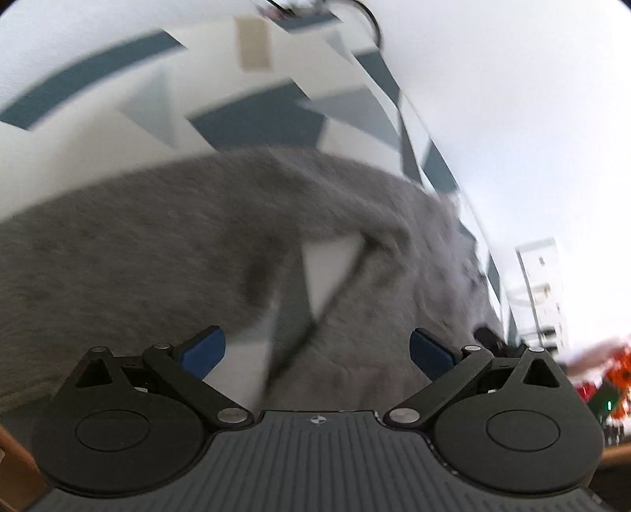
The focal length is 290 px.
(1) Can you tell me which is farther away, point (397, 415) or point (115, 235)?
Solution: point (115, 235)
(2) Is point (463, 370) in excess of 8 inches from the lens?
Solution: nope
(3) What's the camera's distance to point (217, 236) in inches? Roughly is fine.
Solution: 7 inches
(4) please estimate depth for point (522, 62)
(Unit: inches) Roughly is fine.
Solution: 11 inches
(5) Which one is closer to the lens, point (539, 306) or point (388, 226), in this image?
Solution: point (388, 226)
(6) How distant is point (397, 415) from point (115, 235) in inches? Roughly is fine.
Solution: 6 inches
